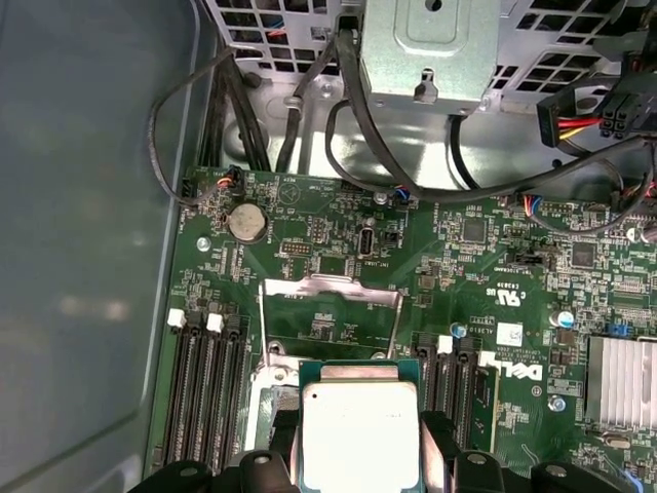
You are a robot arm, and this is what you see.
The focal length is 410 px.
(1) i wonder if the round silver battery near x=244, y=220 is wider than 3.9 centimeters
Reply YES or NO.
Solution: NO
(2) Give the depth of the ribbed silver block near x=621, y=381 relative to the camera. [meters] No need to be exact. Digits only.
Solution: 0.20
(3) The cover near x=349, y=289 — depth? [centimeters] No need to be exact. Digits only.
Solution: 22
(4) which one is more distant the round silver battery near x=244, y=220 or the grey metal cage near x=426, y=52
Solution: round silver battery
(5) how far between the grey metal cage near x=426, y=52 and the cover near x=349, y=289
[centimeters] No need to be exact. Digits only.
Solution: 12
